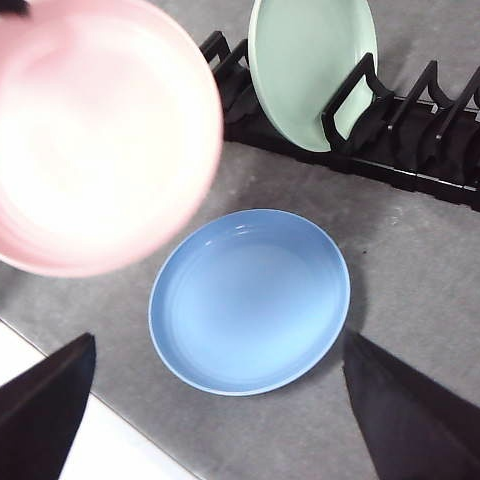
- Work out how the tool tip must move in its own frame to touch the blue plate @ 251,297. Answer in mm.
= 33 right; 144 down; 291 forward
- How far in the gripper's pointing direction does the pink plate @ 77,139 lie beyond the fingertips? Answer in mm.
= 236
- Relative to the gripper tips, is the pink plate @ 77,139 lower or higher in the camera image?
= Higher
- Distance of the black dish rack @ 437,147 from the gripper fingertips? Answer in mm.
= 363
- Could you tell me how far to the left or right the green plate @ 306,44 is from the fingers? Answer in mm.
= 95 right
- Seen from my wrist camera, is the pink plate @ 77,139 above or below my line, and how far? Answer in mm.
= 19 up
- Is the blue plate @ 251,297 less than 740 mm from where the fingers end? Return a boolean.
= True
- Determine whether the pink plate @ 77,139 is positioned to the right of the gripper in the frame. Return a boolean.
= False
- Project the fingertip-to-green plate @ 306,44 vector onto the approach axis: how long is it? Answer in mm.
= 425
